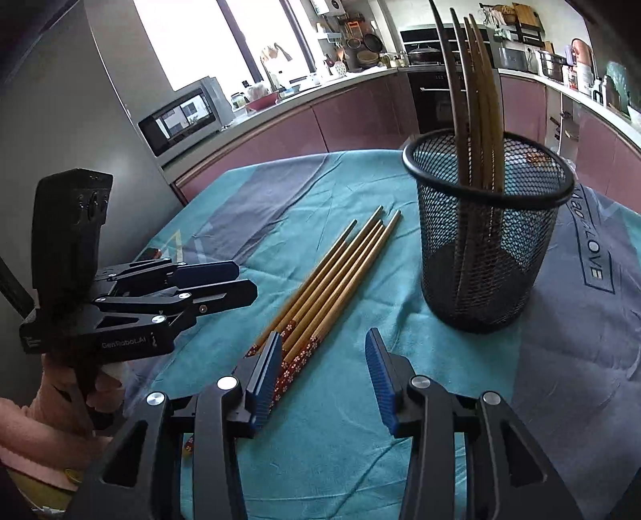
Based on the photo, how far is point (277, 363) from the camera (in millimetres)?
106

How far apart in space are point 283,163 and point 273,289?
0.908 ft

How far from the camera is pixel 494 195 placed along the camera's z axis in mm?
65

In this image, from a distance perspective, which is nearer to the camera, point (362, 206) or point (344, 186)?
point (362, 206)

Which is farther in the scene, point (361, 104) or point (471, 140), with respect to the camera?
point (361, 104)

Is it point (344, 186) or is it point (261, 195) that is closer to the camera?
point (344, 186)

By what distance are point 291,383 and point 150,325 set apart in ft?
0.304

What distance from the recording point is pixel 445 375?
119 mm

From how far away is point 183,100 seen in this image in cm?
62.1

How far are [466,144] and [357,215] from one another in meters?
0.145

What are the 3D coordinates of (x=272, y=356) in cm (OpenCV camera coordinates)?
(-2.1, 3.4, 10.1)

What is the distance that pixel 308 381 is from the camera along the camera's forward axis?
0.145 m

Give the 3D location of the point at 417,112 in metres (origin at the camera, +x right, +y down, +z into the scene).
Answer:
(0.876, -1.509, 1.767)

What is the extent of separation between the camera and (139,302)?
110mm

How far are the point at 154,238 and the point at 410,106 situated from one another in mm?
2294

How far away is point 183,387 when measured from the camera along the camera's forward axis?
0.167 meters

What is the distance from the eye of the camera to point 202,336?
0.199m

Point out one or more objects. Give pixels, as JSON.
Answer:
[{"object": "black mesh cup", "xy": [485, 248]}]
